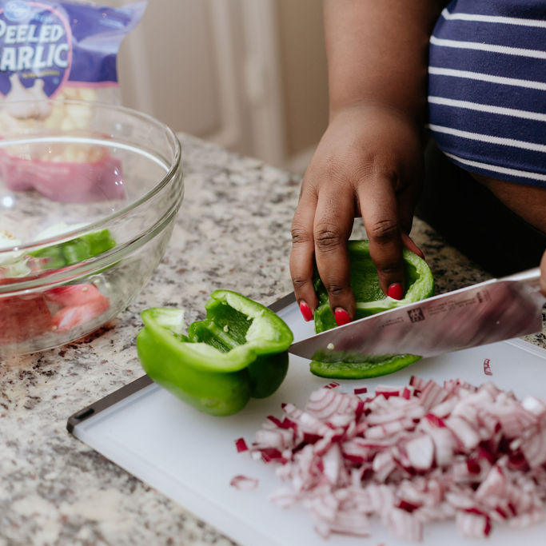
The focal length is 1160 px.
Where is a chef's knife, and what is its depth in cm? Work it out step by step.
Pixel: (442, 320)
Opposite edges: (292, 352), (545, 298)
Span in pixels = sqrt((545 - 292)**2 + (352 - 298)**2) = 259 px
Real span ~ 18.0 cm
Depth = focal length * real span / span in pixels = 1160 * 18.0 / 259 = 80.6 cm
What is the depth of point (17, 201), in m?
1.050
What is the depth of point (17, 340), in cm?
84.9
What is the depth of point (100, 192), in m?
1.050
